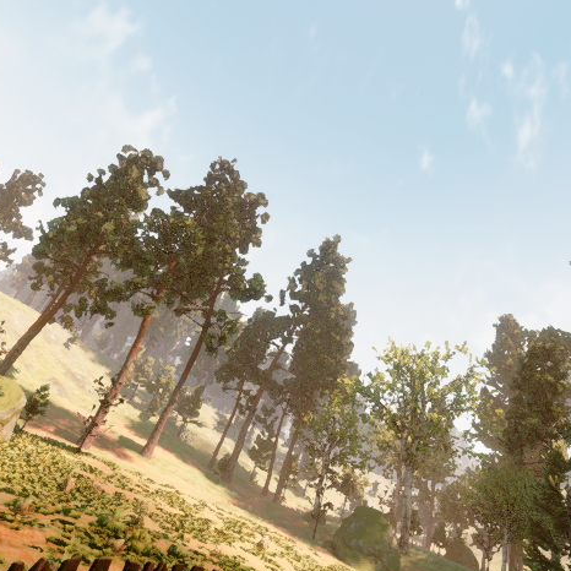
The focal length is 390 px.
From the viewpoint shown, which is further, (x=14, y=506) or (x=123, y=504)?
(x=123, y=504)

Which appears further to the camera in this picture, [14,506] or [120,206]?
[120,206]

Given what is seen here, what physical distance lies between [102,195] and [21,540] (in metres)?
40.4

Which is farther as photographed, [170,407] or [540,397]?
[170,407]

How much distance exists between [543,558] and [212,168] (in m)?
50.7

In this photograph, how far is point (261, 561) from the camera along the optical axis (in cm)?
2364

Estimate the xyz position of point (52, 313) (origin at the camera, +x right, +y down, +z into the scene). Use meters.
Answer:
(-22.93, 2.49, 38.28)

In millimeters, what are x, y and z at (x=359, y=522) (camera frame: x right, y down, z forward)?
(7293, 23354, 41579)

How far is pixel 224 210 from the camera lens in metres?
49.0

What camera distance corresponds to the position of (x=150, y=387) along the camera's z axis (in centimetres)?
7158

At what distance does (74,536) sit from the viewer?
9.55 m

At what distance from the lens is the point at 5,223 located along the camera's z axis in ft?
190

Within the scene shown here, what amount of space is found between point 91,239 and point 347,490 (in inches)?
1890

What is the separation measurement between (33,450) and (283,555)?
17.5 meters

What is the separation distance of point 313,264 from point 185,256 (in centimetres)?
3043

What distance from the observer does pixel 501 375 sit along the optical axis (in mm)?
70630

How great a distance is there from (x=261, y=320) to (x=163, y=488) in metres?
35.6

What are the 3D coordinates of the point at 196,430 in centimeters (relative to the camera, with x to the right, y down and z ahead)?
(-1665, 2641, 7503)

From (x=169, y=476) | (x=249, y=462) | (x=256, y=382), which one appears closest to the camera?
(x=169, y=476)

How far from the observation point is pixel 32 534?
854 cm

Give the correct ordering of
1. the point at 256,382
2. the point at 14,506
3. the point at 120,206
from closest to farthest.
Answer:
1. the point at 14,506
2. the point at 120,206
3. the point at 256,382

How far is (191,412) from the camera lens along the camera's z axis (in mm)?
67573

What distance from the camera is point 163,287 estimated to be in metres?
43.3
